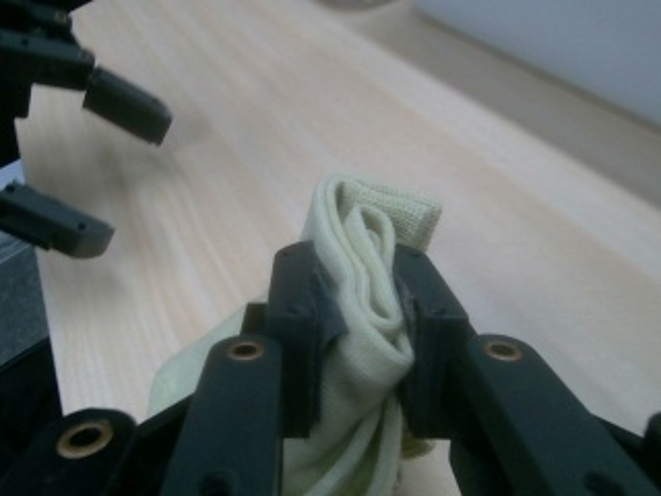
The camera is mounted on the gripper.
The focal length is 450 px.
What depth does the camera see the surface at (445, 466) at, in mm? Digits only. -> 107
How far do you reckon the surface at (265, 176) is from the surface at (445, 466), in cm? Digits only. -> 14.6
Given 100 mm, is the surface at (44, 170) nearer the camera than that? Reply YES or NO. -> NO.
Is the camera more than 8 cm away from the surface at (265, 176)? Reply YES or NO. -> YES.
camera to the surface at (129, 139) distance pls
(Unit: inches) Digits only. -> 10.0
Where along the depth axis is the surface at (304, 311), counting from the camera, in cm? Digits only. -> 7.4
